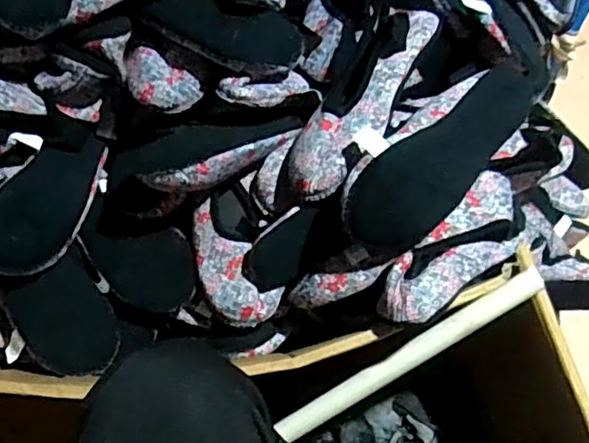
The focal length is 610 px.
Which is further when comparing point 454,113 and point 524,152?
point 524,152

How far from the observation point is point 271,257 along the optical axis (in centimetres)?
64.2

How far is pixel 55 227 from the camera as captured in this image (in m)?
0.678

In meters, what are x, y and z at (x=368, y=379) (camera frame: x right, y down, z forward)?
(0.076, 0.161, 0.623)

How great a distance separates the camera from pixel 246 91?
0.664 m

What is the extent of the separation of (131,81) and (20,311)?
287mm

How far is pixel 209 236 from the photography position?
2.183ft

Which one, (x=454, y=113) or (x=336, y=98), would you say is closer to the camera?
(x=454, y=113)

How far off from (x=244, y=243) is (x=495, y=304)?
0.873ft

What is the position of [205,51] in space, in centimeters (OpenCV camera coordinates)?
(-10.0, -18.9, 68.5)

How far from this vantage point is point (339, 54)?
70.0 cm

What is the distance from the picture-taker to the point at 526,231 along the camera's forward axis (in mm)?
659

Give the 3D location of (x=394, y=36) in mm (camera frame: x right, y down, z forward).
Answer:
(109, -201, 667)

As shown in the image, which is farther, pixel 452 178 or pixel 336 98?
pixel 336 98

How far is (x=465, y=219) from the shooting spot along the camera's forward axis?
0.625 metres

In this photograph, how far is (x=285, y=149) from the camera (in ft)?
2.268

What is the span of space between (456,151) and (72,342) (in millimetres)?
455

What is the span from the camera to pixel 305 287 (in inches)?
25.20

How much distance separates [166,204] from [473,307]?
344mm

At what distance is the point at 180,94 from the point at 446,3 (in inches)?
14.22

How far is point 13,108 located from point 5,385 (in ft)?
0.995
